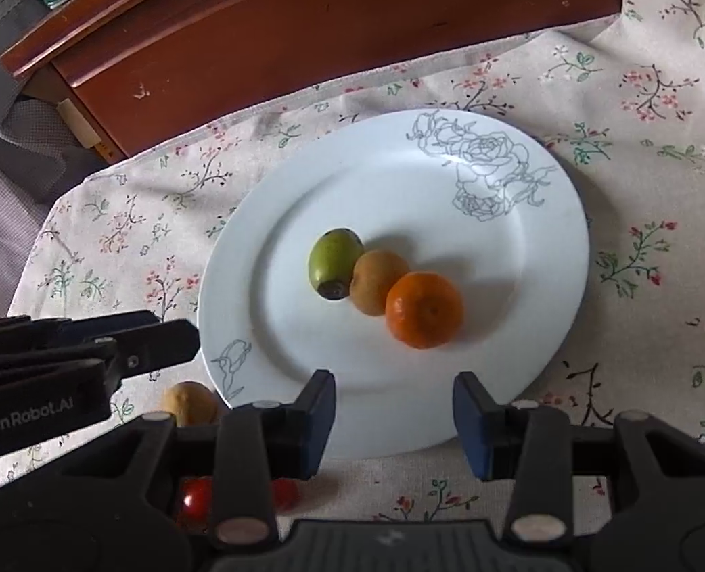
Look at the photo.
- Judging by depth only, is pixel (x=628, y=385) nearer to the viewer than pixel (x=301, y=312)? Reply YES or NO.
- YES
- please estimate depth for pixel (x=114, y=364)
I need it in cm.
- 16.6 centimeters, roughly.
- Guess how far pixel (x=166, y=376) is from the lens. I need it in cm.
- Close to 27.5 centimeters.
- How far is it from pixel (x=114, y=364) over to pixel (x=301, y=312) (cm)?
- Approximately 10.9 centimeters.
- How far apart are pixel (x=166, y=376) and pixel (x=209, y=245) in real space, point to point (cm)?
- roughly 9.0 centimeters
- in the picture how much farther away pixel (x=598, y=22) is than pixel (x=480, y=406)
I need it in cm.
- 17.3 centimeters.
